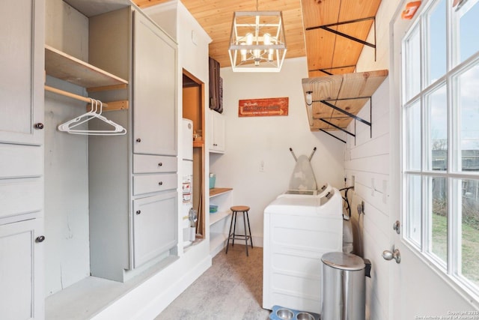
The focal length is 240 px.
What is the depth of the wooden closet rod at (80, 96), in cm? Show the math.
Endpoints: (44, 87), (108, 106)
Actual size ≈ 39.6 cm
Size in the image = sqrt((108 - 44)^2 + (106 - 87)^2) = 67 px
Depth = focal length * actual size / size in the image = 240 * 39.6 / 67 = 141.9 cm
